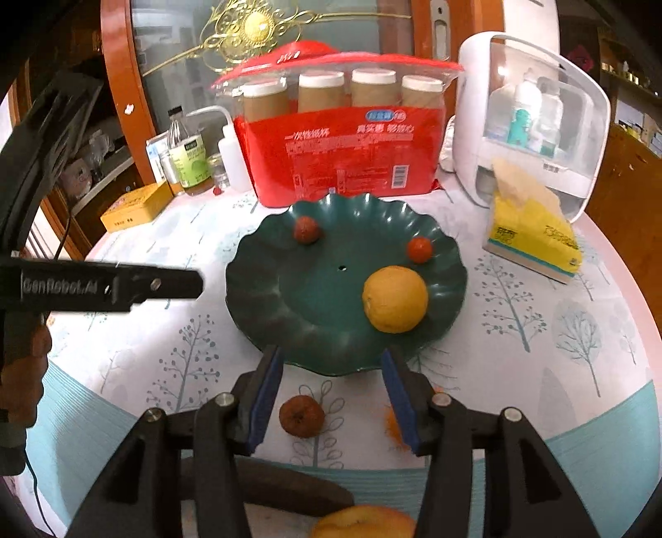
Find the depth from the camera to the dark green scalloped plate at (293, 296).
roughly 0.244 m

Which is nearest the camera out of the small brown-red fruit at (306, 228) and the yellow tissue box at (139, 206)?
the small brown-red fruit

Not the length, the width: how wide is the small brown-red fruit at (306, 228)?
roughly 0.031 m

